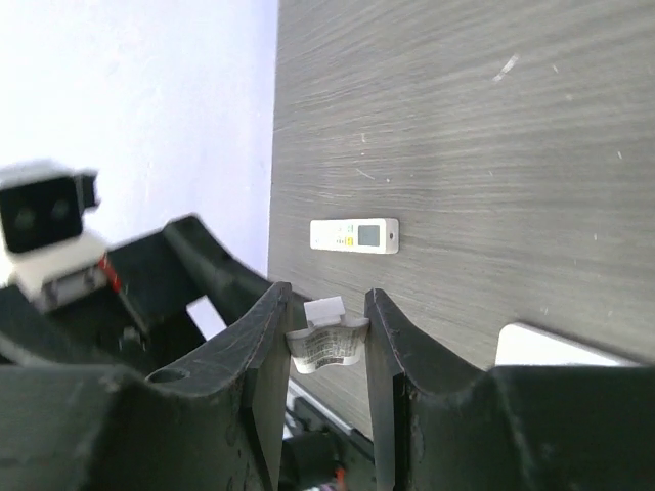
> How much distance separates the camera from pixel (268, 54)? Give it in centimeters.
70.7 cm.
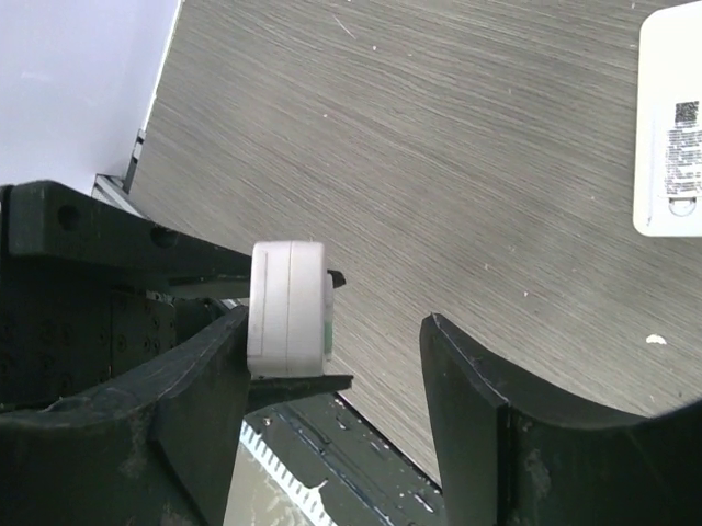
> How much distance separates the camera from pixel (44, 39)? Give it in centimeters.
53.9 cm.
